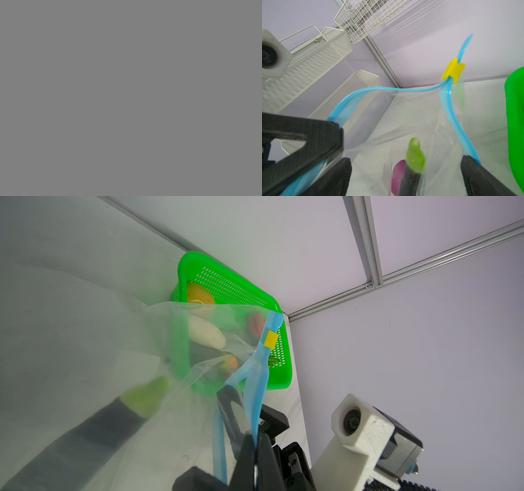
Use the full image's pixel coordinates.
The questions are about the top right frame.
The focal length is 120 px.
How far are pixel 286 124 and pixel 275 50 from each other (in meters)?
0.088

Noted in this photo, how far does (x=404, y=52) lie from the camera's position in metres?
0.544

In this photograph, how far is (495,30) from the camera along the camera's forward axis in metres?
0.299

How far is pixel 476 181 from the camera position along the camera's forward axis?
7.3 cm

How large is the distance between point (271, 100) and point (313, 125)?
1.075 ft

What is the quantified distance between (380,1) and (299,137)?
474mm

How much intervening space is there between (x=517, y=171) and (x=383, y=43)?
587 mm

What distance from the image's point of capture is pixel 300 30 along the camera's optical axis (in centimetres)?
42.7

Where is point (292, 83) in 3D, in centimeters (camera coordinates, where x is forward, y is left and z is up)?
(32.4, 24.9, 3.4)

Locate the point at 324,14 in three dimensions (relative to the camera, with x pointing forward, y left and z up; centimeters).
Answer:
(48.6, 26.3, 30.7)

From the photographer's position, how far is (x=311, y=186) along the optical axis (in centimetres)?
7.2

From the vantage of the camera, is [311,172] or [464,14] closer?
[311,172]

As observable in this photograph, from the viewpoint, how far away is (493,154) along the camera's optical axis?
23.8 cm

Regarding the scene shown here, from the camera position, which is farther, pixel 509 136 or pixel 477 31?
pixel 477 31

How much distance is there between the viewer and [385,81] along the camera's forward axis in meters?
0.673

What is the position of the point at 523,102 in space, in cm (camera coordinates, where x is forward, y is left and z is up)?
(23.4, -28.9, -1.0)

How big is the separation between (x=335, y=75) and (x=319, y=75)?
0.131 metres

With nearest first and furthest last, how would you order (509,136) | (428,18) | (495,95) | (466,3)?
1. (509,136)
2. (466,3)
3. (495,95)
4. (428,18)

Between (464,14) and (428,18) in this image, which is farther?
(428,18)

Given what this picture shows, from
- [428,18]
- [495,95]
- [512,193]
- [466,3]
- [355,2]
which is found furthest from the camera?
[355,2]

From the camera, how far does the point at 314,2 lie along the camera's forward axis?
1.528 ft

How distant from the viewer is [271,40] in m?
0.115

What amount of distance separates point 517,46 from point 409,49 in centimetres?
35.4
